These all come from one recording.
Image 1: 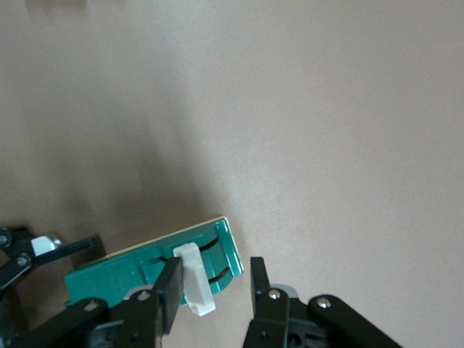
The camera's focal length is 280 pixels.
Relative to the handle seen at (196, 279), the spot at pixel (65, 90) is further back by 68 millimeters.
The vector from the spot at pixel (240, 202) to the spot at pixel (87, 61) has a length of 169 millimeters.
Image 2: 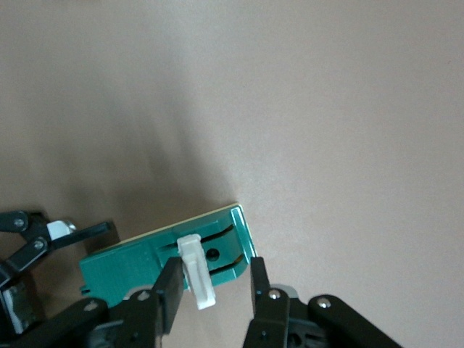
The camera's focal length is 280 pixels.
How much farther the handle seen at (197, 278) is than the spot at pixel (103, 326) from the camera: 45 millimeters.
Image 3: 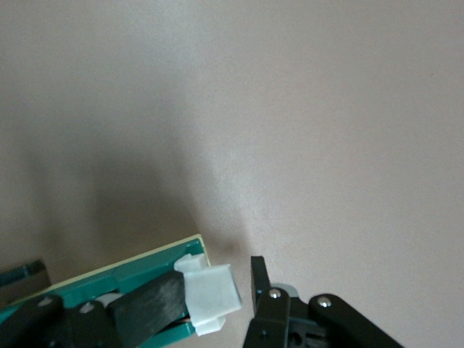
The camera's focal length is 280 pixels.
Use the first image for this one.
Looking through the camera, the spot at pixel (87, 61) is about 225 millimeters away.
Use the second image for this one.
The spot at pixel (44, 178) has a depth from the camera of 217 millimeters.
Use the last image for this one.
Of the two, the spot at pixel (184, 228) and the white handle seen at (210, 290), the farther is the spot at pixel (184, 228).
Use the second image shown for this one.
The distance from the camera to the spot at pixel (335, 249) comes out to 237 millimeters.
